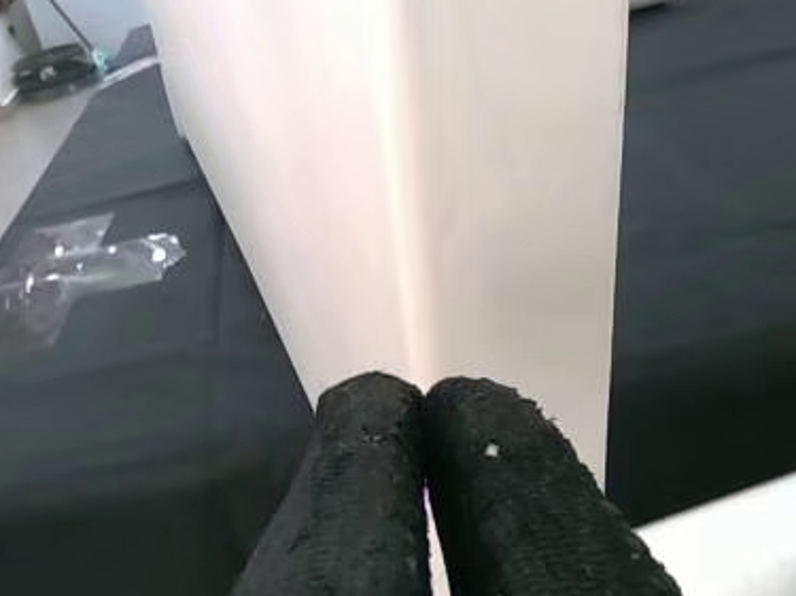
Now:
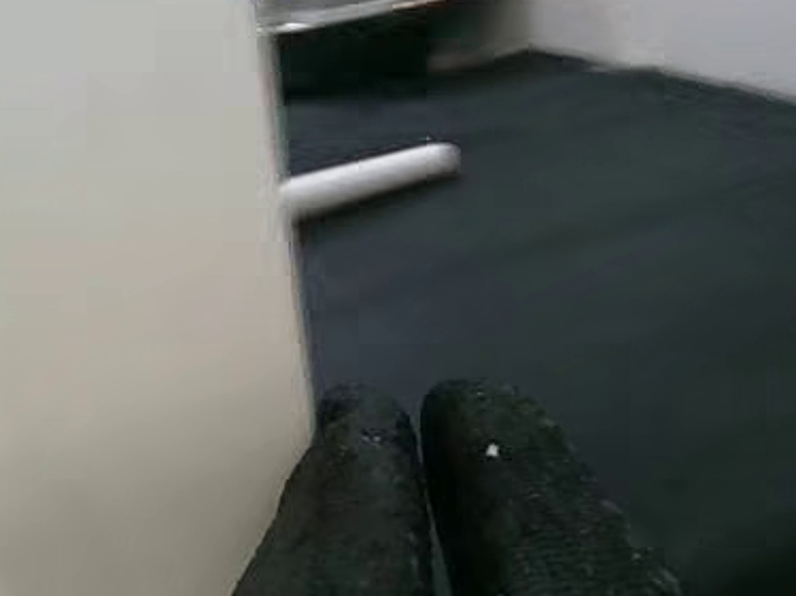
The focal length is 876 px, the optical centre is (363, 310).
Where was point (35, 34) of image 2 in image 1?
out of view
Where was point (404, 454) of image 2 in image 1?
on the gripper
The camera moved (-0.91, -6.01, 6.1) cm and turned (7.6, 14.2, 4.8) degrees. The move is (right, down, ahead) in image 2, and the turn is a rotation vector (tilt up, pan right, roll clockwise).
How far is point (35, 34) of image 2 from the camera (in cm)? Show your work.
Same point in image 1: out of view, so can't triangulate
Estimated depth ≈ 6.8 cm
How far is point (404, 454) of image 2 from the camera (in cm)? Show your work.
Same point in image 1: it moves with the camera, so can't triangulate
Estimated depth ≈ 7.7 cm
